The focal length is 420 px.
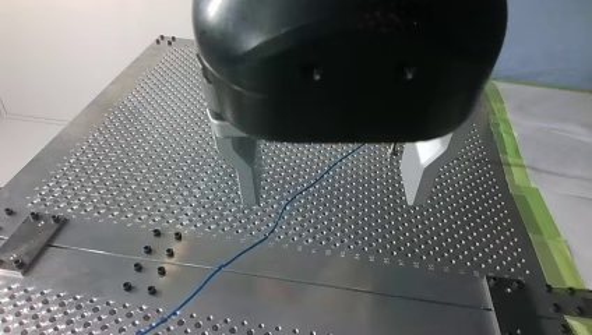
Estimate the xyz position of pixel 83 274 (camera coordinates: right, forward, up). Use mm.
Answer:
(-268, 525, -115)

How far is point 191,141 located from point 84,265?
29.6cm

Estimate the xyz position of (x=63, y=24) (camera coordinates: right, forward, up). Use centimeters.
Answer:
(-90.4, 162.0, 59.6)

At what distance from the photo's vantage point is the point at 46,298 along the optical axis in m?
0.497

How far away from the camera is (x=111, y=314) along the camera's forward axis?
490 millimetres

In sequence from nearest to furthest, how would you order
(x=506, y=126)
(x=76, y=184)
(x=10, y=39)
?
(x=76, y=184) → (x=506, y=126) → (x=10, y=39)

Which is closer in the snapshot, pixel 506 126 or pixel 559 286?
pixel 559 286

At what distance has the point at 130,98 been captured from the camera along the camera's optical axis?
2.824 ft

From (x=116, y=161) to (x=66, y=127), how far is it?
0.147 m

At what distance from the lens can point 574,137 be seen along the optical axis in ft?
2.858

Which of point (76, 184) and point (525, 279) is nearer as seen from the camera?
point (525, 279)

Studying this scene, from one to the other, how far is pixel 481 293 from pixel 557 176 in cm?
34.7

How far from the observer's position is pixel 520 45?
1189 mm

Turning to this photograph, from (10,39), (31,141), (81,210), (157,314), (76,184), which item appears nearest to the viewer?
(157,314)

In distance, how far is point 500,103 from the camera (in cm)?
95.1

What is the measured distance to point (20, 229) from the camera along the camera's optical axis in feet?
1.862

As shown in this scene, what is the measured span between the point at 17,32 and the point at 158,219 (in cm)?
154.2

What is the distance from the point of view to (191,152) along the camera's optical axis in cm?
73.6

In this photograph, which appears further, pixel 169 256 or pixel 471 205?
pixel 471 205

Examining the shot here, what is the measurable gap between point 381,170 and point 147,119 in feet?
1.472

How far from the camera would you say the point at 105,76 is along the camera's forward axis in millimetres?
1740

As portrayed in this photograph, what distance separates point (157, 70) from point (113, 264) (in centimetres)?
55.8

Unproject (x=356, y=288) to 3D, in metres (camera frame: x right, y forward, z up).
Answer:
(0.071, 0.538, -0.136)
